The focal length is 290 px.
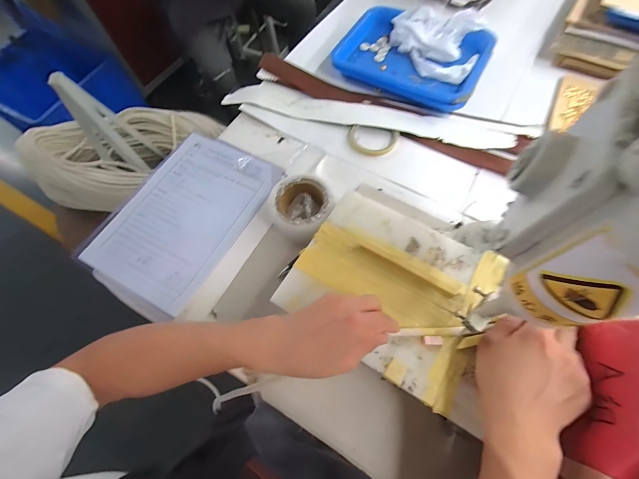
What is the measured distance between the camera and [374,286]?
1.194ft

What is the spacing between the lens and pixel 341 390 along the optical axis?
36.5 cm

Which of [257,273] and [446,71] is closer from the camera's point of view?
[257,273]

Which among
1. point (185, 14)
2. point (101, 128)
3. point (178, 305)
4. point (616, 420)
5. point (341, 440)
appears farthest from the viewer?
point (185, 14)

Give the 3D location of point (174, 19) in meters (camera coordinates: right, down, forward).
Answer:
(-0.507, -0.768, 0.996)

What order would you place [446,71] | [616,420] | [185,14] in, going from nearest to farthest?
[616,420] → [446,71] → [185,14]

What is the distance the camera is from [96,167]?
74.0cm

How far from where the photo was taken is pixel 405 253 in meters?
0.380

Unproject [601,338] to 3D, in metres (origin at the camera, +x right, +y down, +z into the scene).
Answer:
(0.283, 0.099, 0.286)

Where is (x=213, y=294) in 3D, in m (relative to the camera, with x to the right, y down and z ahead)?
(-0.156, 0.082, 0.422)

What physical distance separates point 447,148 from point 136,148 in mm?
843

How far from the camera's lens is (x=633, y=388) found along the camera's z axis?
243 mm

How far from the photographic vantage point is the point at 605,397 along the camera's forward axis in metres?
0.260

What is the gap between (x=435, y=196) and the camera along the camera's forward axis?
1.587 feet

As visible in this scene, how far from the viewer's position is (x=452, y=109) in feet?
1.767

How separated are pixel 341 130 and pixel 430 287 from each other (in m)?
0.343

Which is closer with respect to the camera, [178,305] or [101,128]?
[178,305]

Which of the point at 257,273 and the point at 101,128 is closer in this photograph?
the point at 257,273

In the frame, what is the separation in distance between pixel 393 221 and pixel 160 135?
77.8 centimetres

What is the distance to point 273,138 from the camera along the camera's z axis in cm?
54.7

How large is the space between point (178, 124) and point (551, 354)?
3.051 feet

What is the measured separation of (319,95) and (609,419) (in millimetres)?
615

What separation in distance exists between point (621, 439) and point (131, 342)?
1.519 ft
